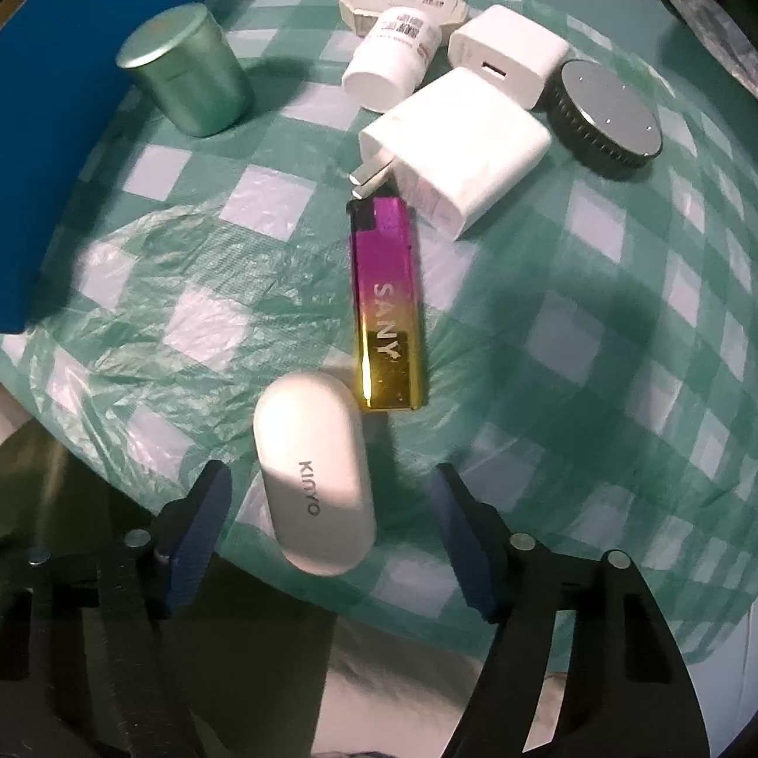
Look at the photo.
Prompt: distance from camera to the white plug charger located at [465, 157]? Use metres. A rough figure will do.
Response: 0.10 metres, roughly.

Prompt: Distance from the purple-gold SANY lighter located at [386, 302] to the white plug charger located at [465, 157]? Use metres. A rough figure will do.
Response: roughly 0.06 metres

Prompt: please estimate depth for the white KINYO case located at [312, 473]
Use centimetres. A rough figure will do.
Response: Looks like 11 centimetres.

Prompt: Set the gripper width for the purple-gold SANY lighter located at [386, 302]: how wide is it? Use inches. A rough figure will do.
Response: Around 1 inch across.

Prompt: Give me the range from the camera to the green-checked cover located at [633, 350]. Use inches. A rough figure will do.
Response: Depth: 4 inches.

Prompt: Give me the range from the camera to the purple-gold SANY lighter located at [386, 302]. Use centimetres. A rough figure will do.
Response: The depth is 12 centimetres.

